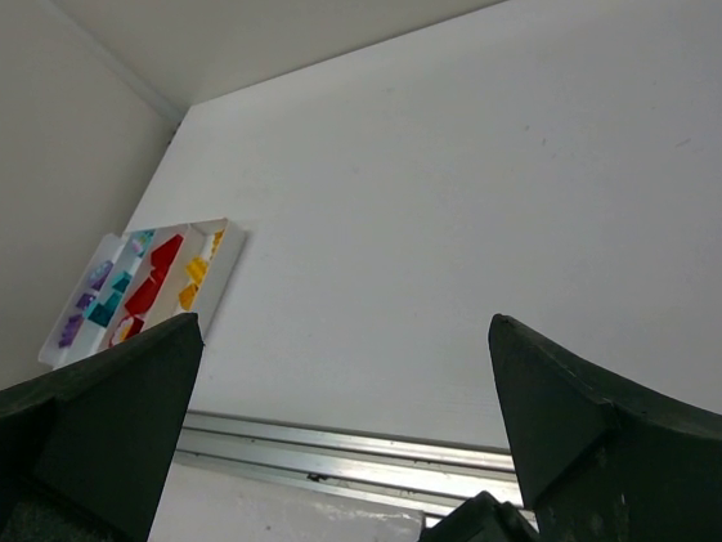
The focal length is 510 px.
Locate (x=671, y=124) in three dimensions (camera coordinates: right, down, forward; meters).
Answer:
(0.339, -0.161, 0.543)

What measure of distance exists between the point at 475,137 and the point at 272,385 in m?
0.422

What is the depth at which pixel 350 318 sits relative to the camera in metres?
0.626

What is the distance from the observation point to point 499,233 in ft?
1.910

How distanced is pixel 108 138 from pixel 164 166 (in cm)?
13.1

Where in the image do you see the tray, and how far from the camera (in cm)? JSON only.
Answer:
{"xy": [232, 261], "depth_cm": 78.6}

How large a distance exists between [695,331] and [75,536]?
1.582ft

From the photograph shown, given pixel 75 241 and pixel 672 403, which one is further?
pixel 75 241

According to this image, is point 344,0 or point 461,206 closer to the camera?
point 461,206

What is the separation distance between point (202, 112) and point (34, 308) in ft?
1.765

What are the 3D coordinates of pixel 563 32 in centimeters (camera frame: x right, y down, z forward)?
(28.4, -33.5, 69.8)

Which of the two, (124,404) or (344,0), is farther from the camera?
(344,0)

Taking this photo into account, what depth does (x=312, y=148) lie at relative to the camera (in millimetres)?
854

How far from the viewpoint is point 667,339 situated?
1.441 feet

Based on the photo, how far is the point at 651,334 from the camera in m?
0.448

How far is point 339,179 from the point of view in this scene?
0.776m

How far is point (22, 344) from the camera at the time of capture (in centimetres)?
91.5

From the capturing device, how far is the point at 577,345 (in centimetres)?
47.5
